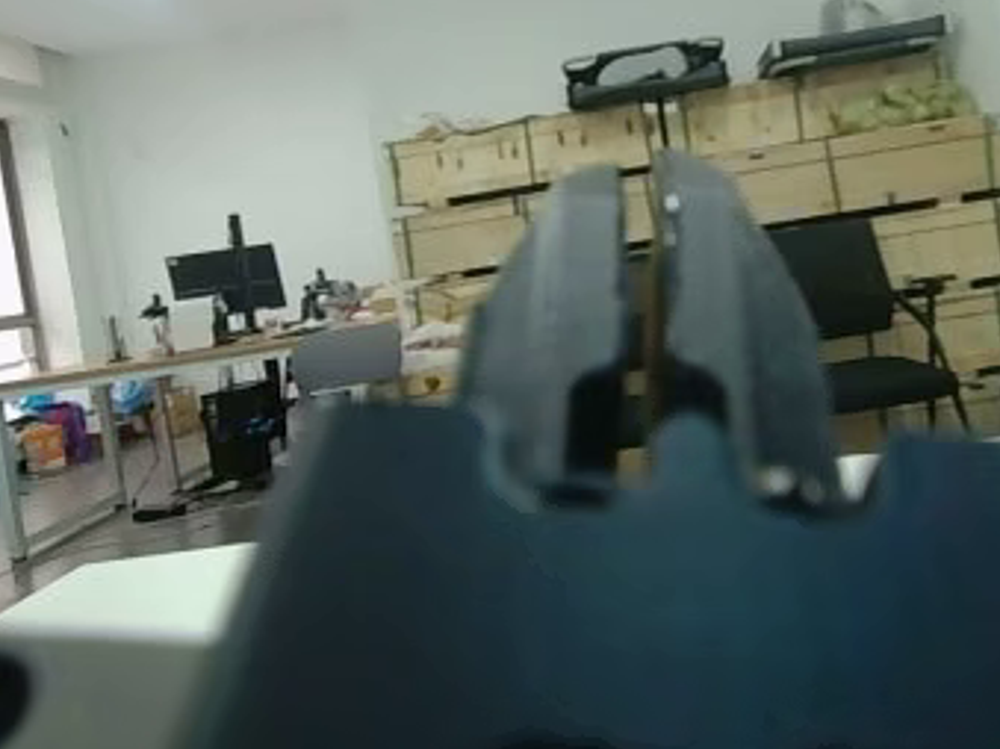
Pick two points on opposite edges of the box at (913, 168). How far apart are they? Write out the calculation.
Physical size ≈ 28.8 cm
Edge pixels: (907, 129), (918, 201)
Size in pixels = sqrt((918 - 907)^2 + (201 - 129)^2) = 73 px
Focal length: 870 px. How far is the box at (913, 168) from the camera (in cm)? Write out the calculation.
Distance = focal length * physical size / size in pixels = 870 * 28.8 / 73 = 343.2 cm
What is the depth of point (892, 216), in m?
3.381
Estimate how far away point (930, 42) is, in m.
3.439
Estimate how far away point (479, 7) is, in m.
3.739
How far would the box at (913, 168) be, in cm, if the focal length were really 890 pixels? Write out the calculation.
Distance = focal length * physical size / size in pixels = 890 * 28.8 / 73 = 351.1 cm
